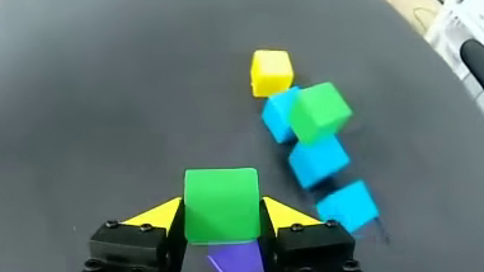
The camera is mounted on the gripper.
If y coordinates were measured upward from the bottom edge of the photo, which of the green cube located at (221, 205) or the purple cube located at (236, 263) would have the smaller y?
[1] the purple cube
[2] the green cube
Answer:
[1]
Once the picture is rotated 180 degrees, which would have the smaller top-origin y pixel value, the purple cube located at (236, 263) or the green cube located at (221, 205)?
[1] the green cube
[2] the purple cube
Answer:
[2]
